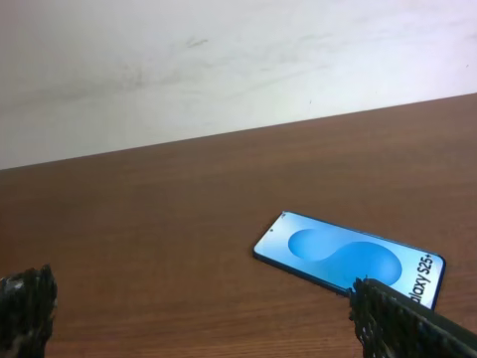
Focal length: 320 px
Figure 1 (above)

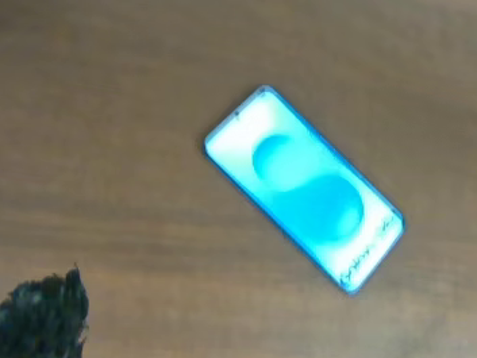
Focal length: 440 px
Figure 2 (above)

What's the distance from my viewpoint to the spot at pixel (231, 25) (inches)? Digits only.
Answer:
14.4
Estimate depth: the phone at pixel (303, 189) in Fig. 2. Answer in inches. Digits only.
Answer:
13.1
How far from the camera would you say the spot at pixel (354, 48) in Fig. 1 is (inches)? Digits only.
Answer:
22.1
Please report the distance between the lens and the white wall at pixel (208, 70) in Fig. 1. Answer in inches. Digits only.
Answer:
22.3
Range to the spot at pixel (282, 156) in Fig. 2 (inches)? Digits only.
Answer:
13.2
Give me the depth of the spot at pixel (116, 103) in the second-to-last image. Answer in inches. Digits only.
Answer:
23.1
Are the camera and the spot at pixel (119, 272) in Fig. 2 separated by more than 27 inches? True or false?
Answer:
False.
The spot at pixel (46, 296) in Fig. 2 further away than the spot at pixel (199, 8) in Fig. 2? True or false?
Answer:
False.
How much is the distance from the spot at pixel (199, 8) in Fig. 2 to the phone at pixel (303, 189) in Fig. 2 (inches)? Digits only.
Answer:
6.8
